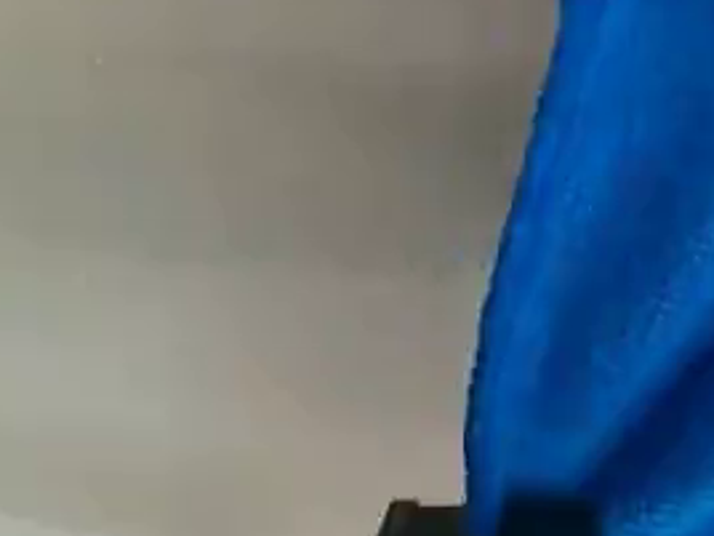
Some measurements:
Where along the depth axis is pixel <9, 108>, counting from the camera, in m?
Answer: The depth is 0.315 metres.
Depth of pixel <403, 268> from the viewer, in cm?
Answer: Maybe 30.7 centimetres.
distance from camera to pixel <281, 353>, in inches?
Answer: 13.7 inches, roughly.
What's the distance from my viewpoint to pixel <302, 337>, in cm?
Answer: Close to 34.0 centimetres.
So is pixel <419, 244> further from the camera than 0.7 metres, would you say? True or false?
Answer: False.
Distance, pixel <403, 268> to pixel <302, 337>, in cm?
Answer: 5.0 centimetres
